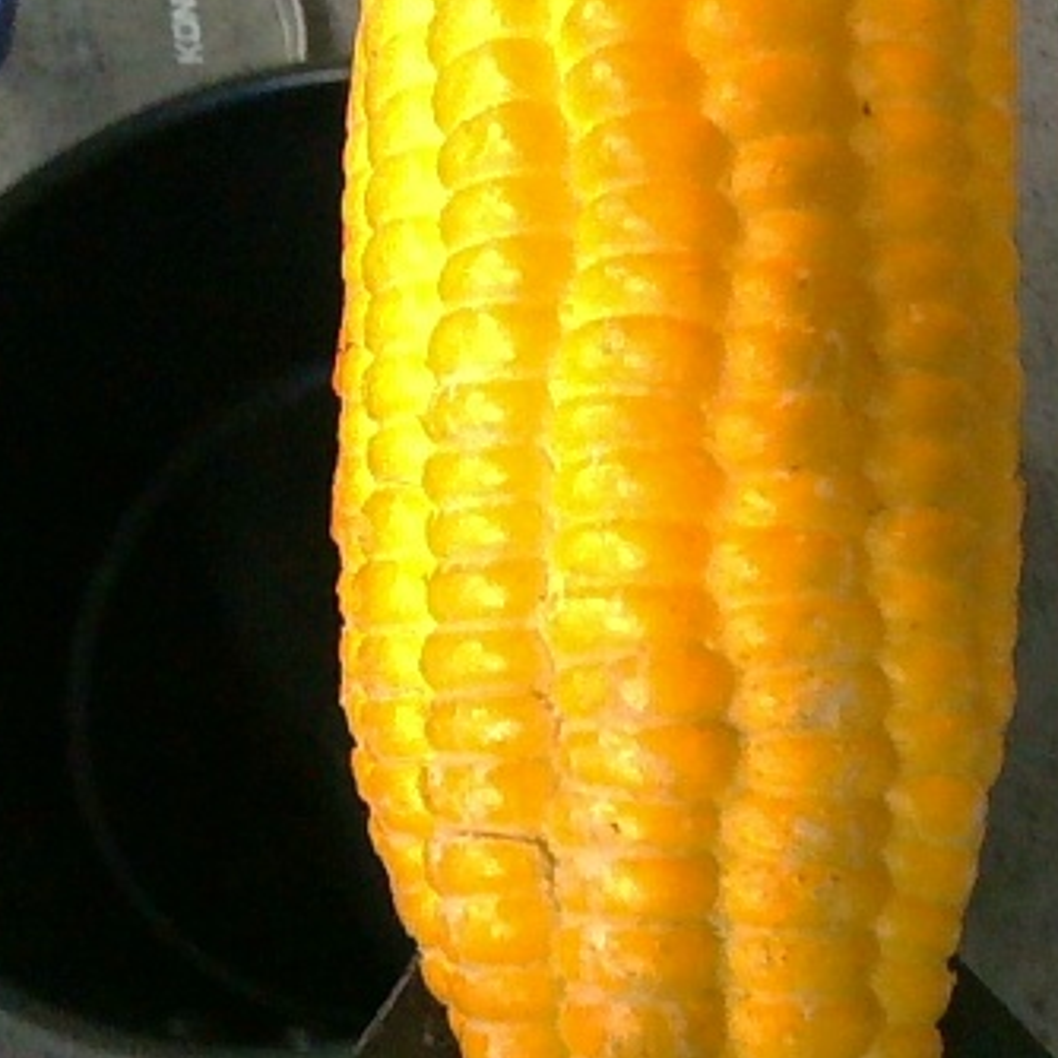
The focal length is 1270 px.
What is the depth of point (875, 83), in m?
0.07
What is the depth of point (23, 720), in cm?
25.5
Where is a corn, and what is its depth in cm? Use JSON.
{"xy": [676, 375], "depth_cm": 6.9}
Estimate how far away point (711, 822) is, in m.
0.07
